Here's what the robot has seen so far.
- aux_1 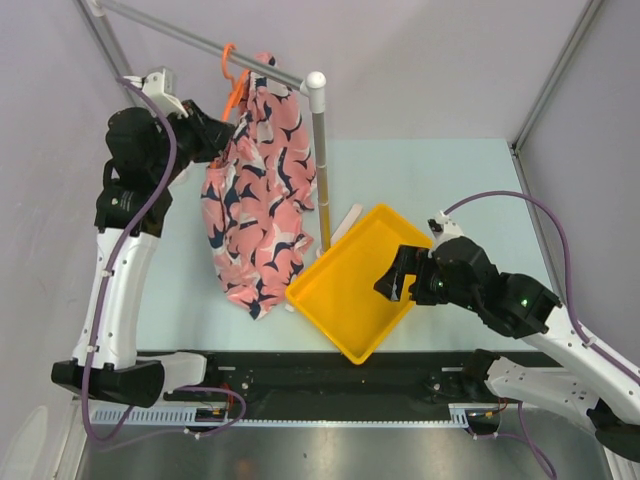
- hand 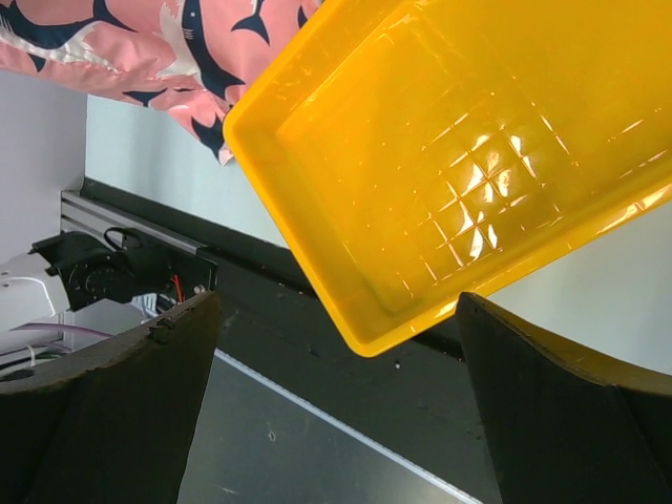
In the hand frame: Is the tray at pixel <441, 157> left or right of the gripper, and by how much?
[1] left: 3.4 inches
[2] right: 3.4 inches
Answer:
[2]
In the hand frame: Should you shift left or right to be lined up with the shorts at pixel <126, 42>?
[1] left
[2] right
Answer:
[1]
